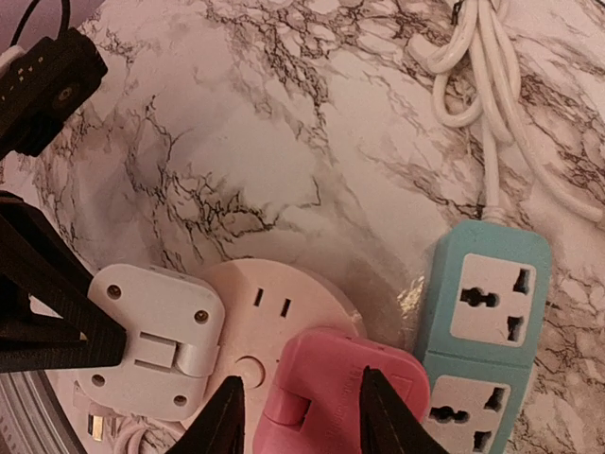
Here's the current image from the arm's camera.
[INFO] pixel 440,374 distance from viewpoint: 11.0 centimetres
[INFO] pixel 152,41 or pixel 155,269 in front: pixel 155,269
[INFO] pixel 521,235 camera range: 11.3 centimetres
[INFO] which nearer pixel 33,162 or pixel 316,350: pixel 316,350
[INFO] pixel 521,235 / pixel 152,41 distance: 30.8 centimetres
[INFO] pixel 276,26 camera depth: 20.8 centimetres
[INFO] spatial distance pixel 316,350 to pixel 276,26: 21.4 centimetres
